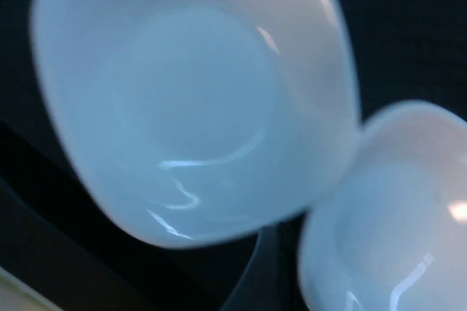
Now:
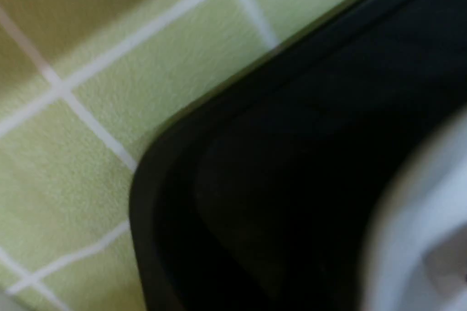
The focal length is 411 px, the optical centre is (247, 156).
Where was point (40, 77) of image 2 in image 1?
out of view
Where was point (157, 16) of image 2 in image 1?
out of view
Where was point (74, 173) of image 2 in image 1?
out of view
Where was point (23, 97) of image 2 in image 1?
out of view
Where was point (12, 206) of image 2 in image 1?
out of view
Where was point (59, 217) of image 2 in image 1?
out of view
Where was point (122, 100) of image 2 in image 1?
out of view
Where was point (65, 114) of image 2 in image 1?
out of view
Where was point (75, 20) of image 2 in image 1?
out of view
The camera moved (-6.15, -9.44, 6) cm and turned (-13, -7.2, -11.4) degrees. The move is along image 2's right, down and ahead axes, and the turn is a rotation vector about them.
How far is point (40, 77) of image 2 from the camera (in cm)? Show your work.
In image 1: out of view, so can't triangulate
Depth by eye ≈ 9.4 cm
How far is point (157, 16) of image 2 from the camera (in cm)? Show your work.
In image 1: out of view, so can't triangulate
Depth by eye ≈ 9.2 cm
